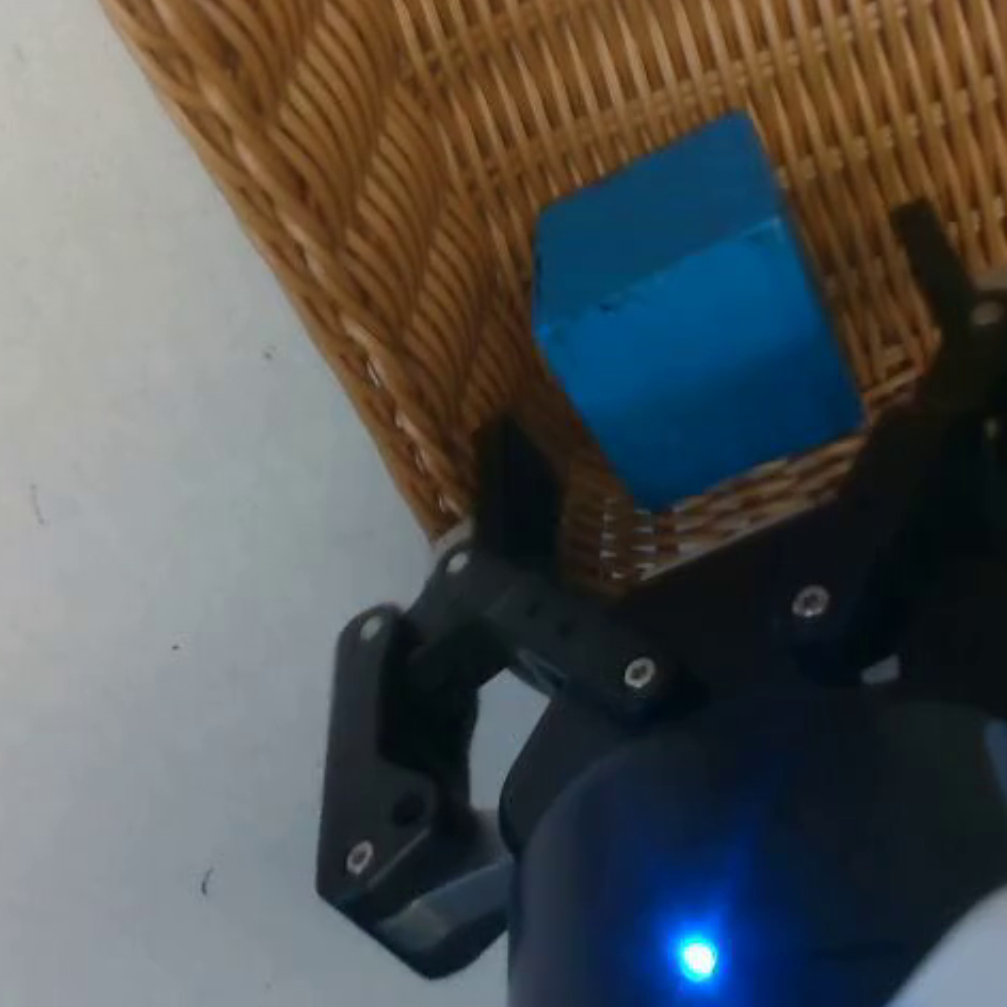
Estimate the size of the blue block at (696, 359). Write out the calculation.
Actual span ≈ 6.7 cm
Edges: (620, 171), (741, 469)
Apparent span = √((741 − 620)² + (469 − 171)²) = 322 px
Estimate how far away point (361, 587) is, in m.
0.375
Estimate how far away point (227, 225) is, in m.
0.300
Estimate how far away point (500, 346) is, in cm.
29.1
